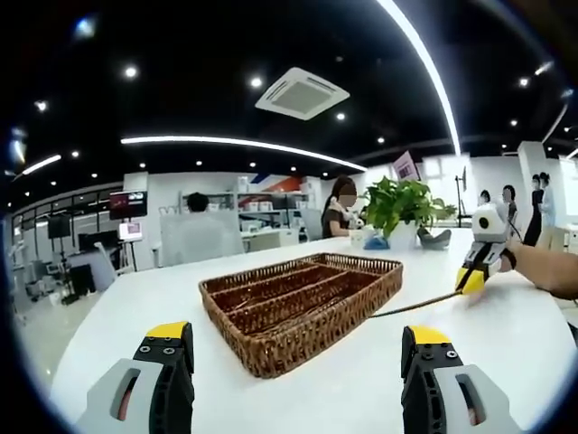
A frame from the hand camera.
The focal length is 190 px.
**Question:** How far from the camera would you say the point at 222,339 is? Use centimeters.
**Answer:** 22.5 cm

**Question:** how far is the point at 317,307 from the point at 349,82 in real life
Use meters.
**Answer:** 2.714 m

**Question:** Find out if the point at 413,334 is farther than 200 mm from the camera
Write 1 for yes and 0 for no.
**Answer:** 0

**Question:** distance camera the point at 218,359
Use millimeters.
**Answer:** 179 mm

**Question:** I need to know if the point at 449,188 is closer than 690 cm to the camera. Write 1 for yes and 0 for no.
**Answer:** 1

